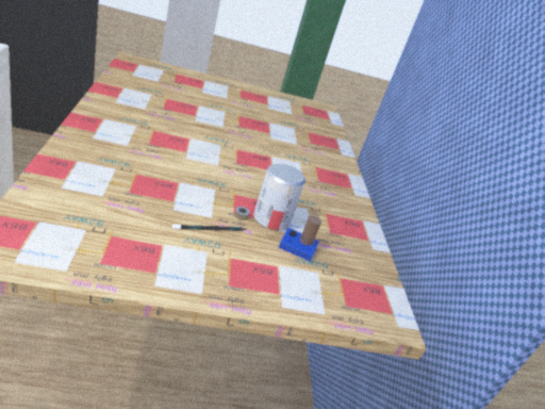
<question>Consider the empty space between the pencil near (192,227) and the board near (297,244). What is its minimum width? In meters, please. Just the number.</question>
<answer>0.066</answer>
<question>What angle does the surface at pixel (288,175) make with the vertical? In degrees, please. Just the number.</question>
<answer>90</answer>
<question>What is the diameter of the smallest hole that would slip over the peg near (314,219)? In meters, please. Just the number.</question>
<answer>0.026</answer>
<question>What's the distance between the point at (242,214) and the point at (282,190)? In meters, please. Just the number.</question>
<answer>0.099</answer>
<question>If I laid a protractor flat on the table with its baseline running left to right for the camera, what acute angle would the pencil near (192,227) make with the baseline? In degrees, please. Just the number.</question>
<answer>17</answer>
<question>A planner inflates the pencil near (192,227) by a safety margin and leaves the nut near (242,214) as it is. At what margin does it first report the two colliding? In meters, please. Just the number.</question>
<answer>0.028</answer>
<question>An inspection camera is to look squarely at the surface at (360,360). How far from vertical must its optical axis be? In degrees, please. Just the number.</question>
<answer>90</answer>
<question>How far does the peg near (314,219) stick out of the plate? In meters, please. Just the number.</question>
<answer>0.050</answer>
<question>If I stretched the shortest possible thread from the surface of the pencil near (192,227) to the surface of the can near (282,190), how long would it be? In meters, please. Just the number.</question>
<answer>0.034</answer>
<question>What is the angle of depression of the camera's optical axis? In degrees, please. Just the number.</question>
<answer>32</answer>
